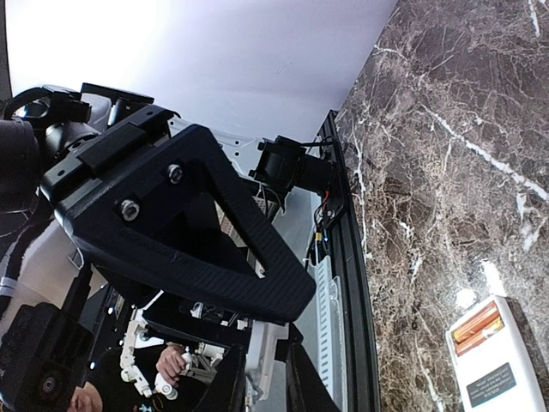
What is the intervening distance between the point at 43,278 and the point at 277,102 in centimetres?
61.0

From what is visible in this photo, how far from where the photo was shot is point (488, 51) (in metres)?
0.205

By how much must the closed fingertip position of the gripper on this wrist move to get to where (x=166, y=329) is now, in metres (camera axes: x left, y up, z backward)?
(0.050, -0.009, -0.039)

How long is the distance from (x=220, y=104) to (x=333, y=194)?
0.346 meters

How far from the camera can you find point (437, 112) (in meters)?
0.279

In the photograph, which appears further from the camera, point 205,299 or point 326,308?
point 326,308

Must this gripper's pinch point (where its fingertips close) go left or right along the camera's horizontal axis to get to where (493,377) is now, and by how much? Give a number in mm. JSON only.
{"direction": "right", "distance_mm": 142}

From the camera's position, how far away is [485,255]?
0.181m

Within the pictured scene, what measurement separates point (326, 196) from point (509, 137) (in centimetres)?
34.6

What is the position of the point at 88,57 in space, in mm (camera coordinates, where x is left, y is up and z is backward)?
(433, 365, -565)

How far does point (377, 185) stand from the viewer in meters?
0.377

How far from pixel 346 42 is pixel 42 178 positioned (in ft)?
1.928

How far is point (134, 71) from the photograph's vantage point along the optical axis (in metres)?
0.595

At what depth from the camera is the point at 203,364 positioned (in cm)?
98.2

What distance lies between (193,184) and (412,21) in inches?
18.06

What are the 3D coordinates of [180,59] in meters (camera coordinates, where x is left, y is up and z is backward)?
(0.189, 0.323, -0.574)

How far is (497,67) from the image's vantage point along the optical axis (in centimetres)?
19.3

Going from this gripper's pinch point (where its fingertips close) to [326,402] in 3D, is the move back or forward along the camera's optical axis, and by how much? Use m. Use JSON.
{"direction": "back", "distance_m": 0.034}

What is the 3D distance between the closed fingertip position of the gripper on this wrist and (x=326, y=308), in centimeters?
34.2

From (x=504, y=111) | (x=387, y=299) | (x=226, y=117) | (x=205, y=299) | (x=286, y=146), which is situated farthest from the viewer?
(x=226, y=117)

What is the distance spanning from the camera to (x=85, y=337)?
0.101m

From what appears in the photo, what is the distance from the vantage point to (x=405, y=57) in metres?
0.371

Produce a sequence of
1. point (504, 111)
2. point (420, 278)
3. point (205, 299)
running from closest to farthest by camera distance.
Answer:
point (205, 299) < point (504, 111) < point (420, 278)

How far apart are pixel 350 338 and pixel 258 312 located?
0.981 ft

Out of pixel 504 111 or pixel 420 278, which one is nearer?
pixel 504 111

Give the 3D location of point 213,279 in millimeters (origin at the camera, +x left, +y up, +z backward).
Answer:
(15, -21, -83)
